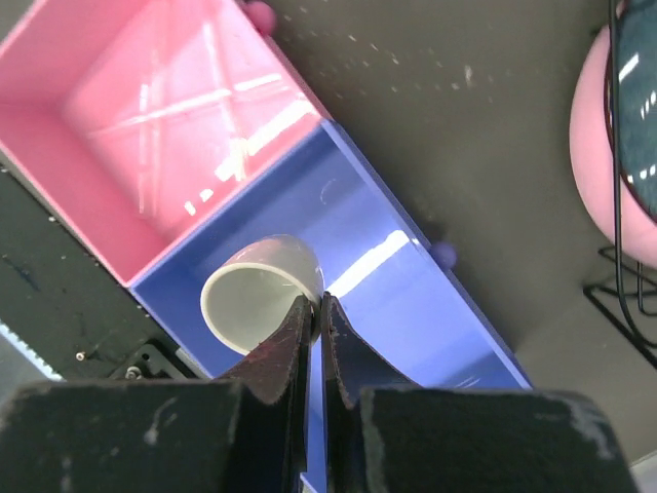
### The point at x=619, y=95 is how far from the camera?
About 209 millimetres.

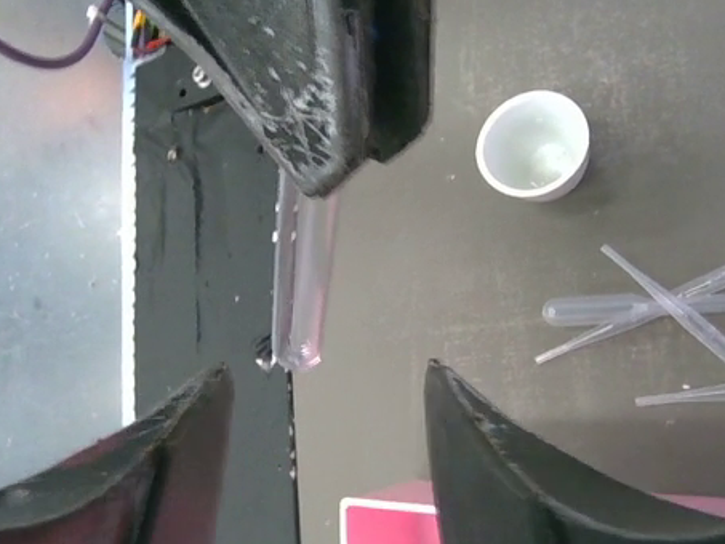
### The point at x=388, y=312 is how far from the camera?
About 324 millimetres.

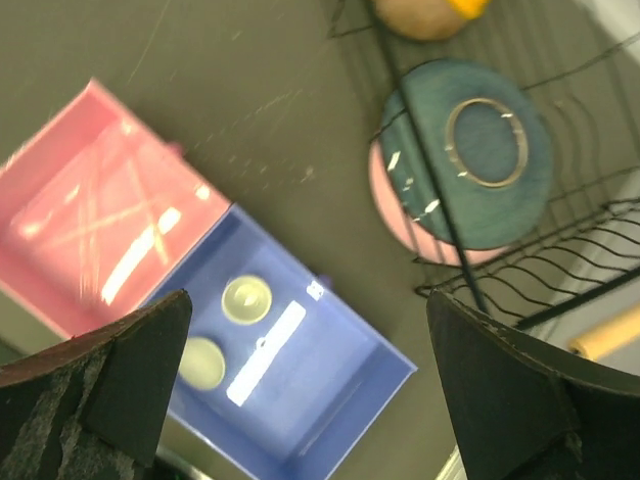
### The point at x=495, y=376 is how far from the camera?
About 94 millimetres.

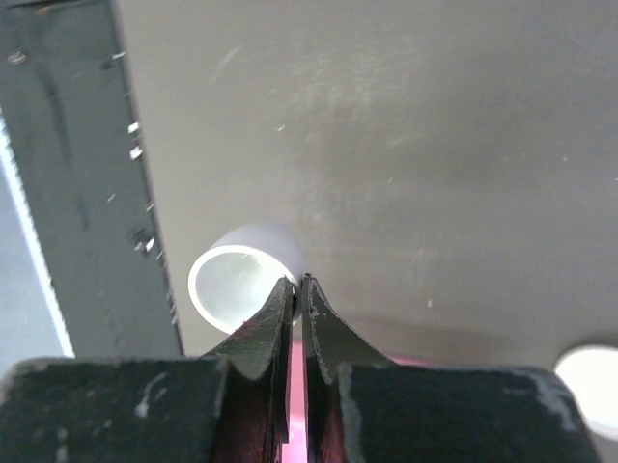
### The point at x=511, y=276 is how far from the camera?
About 219 millimetres.

